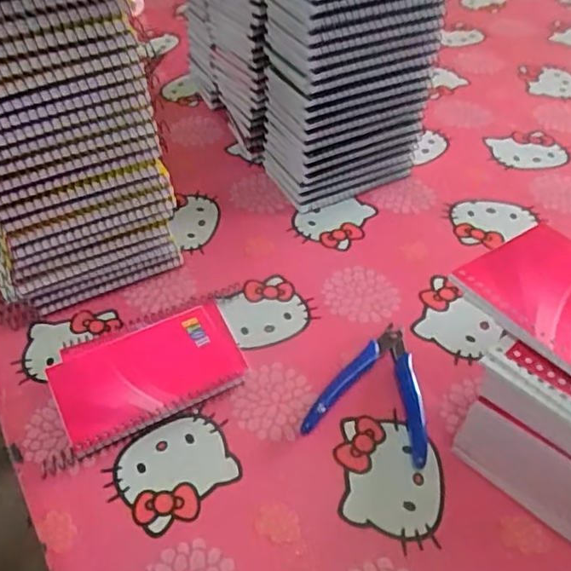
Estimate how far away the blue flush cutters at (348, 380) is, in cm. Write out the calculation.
Endpoints: (391, 325), (419, 469)
True size ≈ 10.8 cm
Size in the image = sqrt((419 - 391)^2 + (469 - 325)^2) = 147 px
Focal length ≈ 610 px
Distance from the camera = focal length * true size / size in the image = 610 * 10.8 / 147 = 44.8 cm
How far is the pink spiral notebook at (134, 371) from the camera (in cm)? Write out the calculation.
Endpoints: (57, 411), (229, 329)
True size ≈ 14.6 cm
Size in the image = sqrt((229 - 57)^2 + (411 - 329)^2) = 191 px
Distance from the camera = focal length * true size / size in the image = 610 * 14.6 / 191 = 46.6 cm
